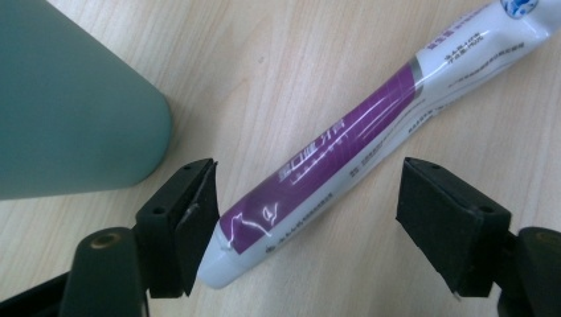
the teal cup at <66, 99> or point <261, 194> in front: teal cup at <66, 99>
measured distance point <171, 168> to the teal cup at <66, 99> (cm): 8
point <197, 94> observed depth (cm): 17
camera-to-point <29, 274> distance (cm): 18
